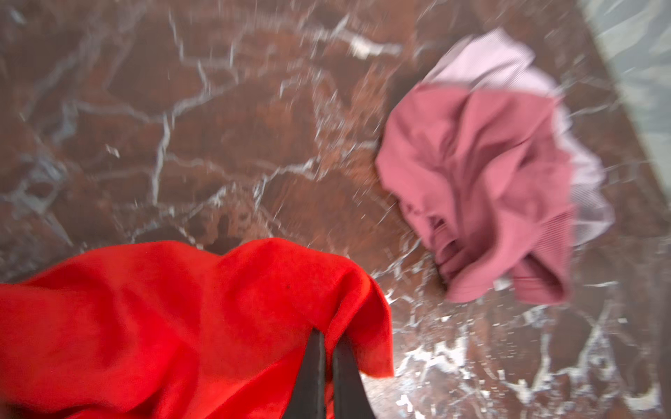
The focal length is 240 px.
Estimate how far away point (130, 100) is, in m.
0.222
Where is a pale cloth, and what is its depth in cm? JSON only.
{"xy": [490, 58], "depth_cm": 25.8}
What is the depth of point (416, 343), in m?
0.249
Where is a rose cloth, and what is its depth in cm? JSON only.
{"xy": [479, 182], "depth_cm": 20.5}
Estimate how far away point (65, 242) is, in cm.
19.5
